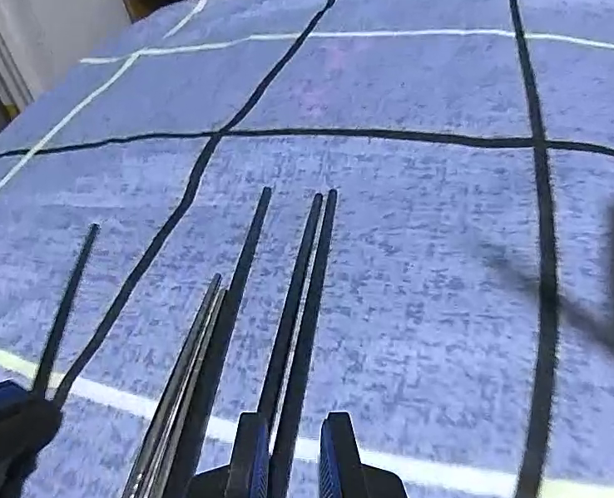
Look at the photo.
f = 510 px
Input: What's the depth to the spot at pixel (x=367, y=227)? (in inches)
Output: 8.0 inches
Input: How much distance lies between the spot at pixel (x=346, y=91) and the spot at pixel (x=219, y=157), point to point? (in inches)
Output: 3.4 inches
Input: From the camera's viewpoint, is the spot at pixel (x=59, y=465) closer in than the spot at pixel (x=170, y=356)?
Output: Yes
